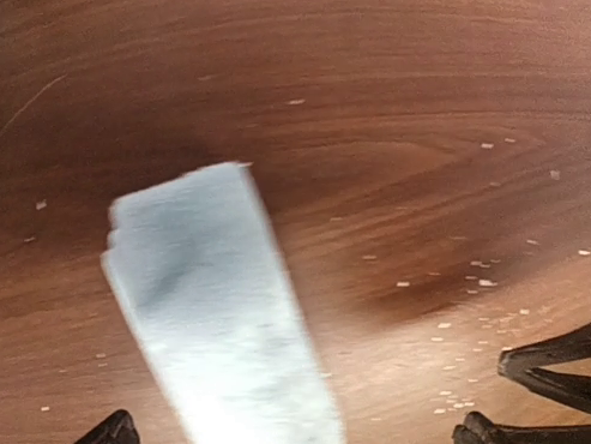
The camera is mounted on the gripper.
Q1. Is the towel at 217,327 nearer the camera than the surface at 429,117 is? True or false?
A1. true

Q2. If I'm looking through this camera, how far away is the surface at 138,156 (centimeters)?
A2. The distance from the camera to the surface at 138,156 is 21.3 cm.

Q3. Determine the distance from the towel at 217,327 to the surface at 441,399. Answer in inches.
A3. The towel at 217,327 and the surface at 441,399 sit about 6.6 in from each other.

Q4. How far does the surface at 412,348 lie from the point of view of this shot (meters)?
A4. The estimated depth of the surface at 412,348 from the camera is 0.237 m.

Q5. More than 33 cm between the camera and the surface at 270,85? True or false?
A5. false

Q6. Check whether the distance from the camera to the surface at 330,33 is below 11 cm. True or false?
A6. false

